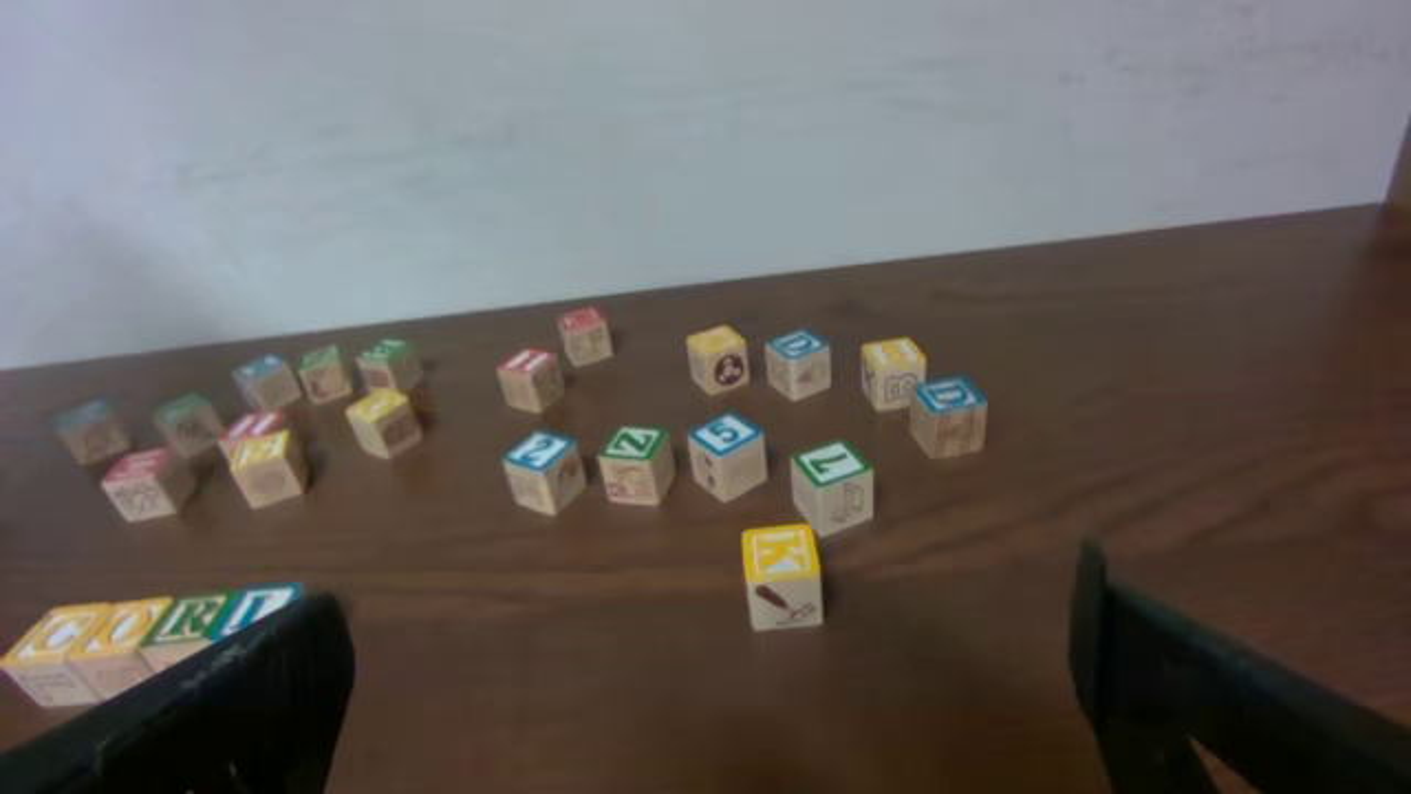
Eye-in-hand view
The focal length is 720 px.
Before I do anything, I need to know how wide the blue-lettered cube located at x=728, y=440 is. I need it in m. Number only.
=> 0.043
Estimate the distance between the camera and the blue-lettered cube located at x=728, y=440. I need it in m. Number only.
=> 0.367
